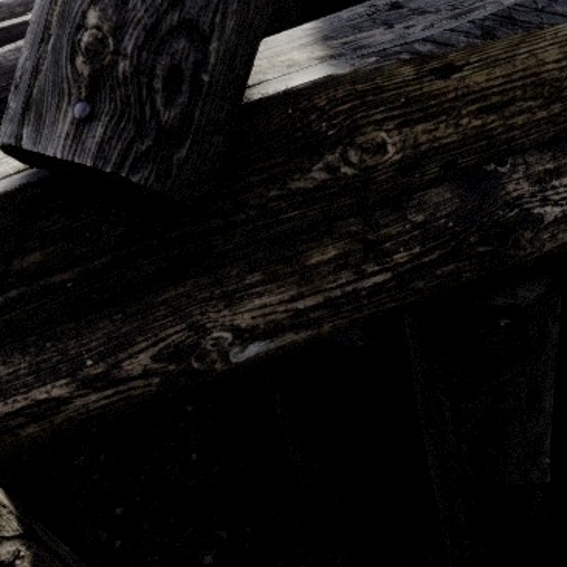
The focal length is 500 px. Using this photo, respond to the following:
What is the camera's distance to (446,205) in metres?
1.46

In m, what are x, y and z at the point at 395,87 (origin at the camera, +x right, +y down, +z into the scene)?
(0.26, -0.46, 1.24)

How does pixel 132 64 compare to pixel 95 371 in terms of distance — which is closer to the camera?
pixel 132 64

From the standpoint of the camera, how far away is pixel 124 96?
0.83m

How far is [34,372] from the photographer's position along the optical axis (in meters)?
1.26

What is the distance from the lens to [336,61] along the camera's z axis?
121cm

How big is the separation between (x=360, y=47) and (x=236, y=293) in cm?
69

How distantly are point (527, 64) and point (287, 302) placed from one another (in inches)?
33.4

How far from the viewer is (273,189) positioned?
1.27m

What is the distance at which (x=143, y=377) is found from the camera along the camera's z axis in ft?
4.43

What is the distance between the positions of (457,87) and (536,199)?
436 mm

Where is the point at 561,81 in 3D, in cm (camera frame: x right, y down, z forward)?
(72, -53, 142)

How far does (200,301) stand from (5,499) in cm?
134

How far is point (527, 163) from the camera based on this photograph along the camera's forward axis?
59.1 inches

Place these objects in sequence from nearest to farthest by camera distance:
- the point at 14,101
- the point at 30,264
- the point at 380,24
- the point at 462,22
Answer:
the point at 14,101, the point at 30,264, the point at 462,22, the point at 380,24

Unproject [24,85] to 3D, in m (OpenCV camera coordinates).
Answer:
(-0.47, -0.35, 0.86)

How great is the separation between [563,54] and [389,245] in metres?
0.63

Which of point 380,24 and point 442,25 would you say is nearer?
point 442,25

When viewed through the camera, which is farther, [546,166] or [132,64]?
[546,166]

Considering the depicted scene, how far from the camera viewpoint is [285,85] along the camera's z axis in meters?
1.15

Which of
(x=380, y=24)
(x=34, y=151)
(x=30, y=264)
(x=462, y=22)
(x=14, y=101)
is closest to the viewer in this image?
(x=34, y=151)

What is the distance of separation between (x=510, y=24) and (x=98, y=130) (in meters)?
1.04

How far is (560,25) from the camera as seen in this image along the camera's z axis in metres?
1.33
